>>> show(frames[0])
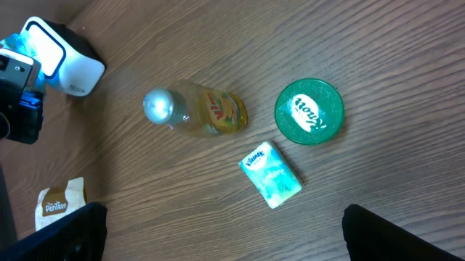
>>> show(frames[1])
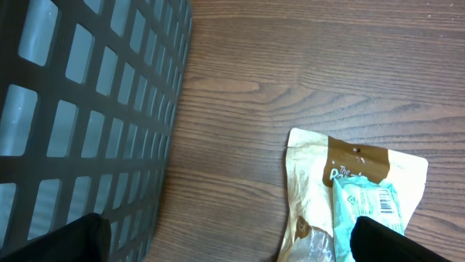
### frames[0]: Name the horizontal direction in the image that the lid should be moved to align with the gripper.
Left.

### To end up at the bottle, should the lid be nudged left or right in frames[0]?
Left.

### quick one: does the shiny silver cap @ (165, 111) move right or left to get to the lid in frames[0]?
Right.

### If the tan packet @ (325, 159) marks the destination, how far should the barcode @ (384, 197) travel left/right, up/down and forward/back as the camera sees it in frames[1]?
2.1 inches to the left, 1.5 inches up, 0.8 inches forward.

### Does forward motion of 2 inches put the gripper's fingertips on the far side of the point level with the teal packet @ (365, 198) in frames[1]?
No.

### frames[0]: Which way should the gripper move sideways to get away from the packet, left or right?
Left.

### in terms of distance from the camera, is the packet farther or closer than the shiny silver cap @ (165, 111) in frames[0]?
Farther.

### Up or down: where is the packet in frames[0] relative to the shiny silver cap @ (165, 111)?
Down.

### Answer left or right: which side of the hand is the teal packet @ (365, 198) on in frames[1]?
Right.

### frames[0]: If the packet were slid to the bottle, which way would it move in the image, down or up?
Up.

